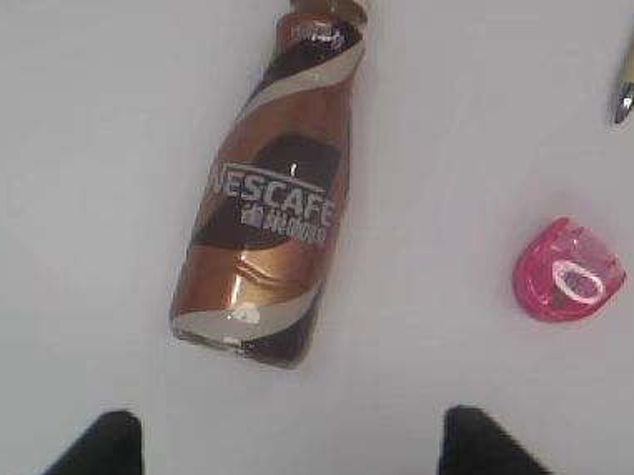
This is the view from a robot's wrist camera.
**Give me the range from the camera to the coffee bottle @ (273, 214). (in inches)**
Approximately 12 in.

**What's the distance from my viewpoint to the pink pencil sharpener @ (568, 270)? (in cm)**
That's 34 cm.

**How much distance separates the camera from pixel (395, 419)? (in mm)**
About 348 mm from the camera.

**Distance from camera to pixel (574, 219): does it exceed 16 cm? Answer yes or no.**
yes

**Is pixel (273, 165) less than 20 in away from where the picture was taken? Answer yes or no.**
yes

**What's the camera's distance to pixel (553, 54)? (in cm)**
Depth: 36 cm.

